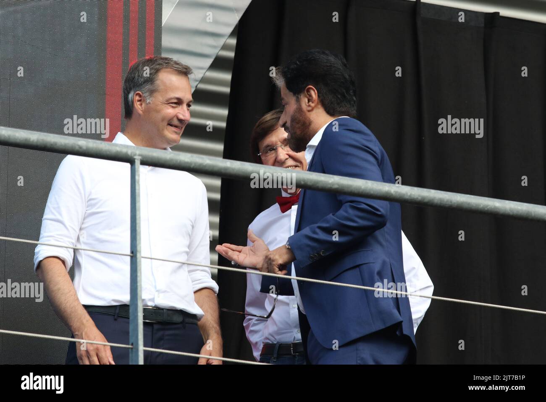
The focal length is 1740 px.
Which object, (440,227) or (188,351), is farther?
(440,227)

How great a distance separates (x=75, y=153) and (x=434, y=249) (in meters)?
6.10

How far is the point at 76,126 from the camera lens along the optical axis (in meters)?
6.41

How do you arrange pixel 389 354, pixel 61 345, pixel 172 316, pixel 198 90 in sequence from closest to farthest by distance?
pixel 389 354
pixel 172 316
pixel 61 345
pixel 198 90

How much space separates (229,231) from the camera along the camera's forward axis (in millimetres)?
8437

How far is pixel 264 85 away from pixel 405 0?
116 cm

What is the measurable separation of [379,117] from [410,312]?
4.75 metres

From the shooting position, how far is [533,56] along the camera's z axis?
981 centimetres

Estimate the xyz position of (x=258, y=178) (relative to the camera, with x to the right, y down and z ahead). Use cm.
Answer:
(-3, -4, 347)

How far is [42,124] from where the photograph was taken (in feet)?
20.9

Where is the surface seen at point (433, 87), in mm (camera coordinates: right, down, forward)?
(862, -610, 9359)

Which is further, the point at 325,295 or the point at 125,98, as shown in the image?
the point at 125,98

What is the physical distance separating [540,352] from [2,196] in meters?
4.25

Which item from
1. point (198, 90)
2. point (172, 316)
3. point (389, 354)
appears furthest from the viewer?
point (198, 90)

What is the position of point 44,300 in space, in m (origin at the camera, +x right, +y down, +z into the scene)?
(-0.81, 0.35, 6.21)

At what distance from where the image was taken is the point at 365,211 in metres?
4.27

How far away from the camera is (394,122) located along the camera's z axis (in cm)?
920

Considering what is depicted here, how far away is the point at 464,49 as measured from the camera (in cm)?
945

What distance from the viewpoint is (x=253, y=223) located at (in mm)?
6348

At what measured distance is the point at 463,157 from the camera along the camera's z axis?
938 centimetres

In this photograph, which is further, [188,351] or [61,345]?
[61,345]

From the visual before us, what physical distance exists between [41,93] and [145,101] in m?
0.82

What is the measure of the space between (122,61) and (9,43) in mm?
437
